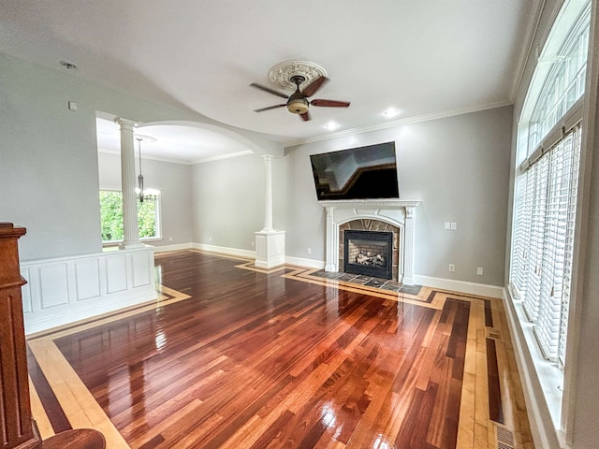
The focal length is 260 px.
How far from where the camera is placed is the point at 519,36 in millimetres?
2219

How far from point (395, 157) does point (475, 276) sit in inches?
87.4

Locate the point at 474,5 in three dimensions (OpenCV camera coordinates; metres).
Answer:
(1.26, -1.59, 1.89)

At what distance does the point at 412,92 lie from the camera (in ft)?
10.9

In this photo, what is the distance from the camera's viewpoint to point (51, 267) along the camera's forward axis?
2.88 metres

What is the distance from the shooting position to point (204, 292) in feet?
13.5

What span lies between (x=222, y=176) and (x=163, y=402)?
651cm

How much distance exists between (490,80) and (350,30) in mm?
1965

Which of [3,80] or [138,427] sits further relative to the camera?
[3,80]

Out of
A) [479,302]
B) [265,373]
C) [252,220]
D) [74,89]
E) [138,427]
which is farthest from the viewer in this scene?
[252,220]

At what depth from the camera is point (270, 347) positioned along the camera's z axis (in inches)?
97.7

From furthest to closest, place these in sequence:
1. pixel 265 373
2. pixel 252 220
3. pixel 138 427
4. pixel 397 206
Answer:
pixel 252 220 > pixel 397 206 > pixel 265 373 > pixel 138 427

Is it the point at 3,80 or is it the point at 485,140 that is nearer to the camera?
the point at 3,80

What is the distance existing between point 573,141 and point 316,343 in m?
2.37

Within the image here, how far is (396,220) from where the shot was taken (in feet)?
15.0

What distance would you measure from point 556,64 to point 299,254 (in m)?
4.82

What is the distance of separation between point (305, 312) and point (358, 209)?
2.42 meters

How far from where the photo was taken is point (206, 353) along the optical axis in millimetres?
2387

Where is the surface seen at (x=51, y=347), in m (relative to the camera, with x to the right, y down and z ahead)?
(-2.34, 1.16, 2.46)

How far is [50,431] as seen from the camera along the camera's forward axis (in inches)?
60.3

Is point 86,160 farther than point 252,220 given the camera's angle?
No

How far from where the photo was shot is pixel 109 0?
73.7 inches

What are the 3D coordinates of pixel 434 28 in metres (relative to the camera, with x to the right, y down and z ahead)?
(1.11, -1.60, 2.14)
